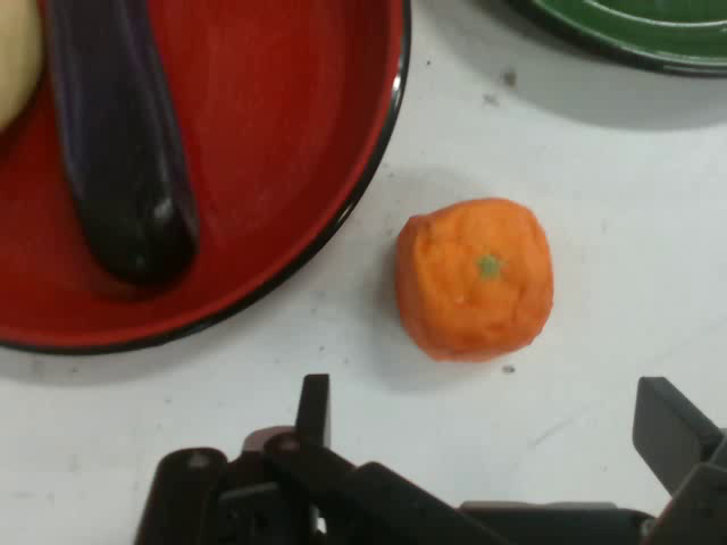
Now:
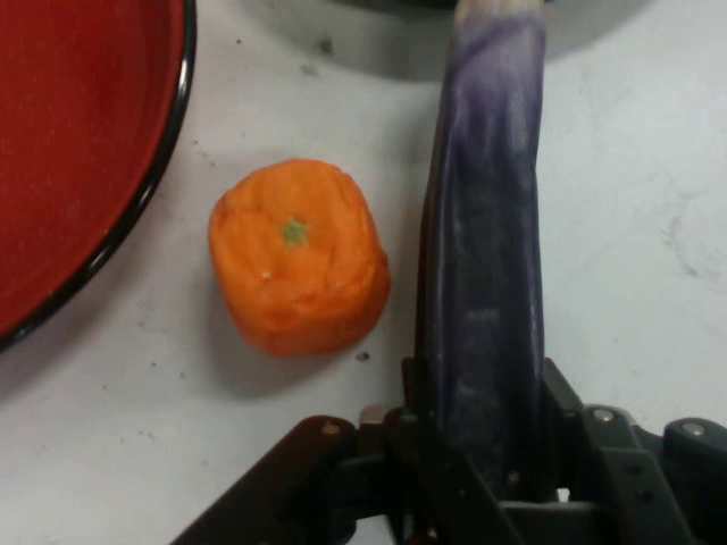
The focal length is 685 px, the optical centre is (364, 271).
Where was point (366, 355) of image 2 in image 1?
[512, 369]
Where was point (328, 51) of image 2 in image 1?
[512, 84]
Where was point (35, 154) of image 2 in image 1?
[234, 144]
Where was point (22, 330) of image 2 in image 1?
[233, 311]
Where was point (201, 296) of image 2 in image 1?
[369, 294]
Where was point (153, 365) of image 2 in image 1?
[321, 348]
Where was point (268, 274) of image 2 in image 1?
[463, 299]
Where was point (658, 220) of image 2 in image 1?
out of view
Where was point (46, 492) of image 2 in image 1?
[218, 444]
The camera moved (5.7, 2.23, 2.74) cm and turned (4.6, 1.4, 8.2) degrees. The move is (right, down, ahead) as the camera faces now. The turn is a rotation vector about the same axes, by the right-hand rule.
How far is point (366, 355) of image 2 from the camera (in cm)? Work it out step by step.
Same point in image 1: (512, 369)
Lens distortion: small
Without the rotation = (512, 369) rotated by (-4.6, -1.4, -8.2) degrees = (513, 404)
Disparity in x = 513 - 366 = 147 px
Pixels from centre = 513 - 364 = 149 px
Depth = (focal length * move right - pixels from centre * move ahead) / disparity = (685 * 5.7 - 149 * 2.74) / 147 = (3904.5 - 408.26) / 147 = 3496.24 / 147 = 23.8 cm
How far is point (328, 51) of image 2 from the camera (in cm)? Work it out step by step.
Same point in image 1: (512, 84)
Lens distortion: small
Without the rotation = (512, 84) rotated by (-4.6, -1.4, -8.2) degrees = (468, 125)
Disparity in x = 468 - 328 = 140 px
Pixels from centre = 468 - 364 = 104 px
Depth = (focal length * move right - pixels from centre * move ahead) / disparity = (685 * 5.7 - 104 * 2.74) / 140 = (3904.5 - 284.96) / 140 = 3619.54 / 140 = 25.9 cm
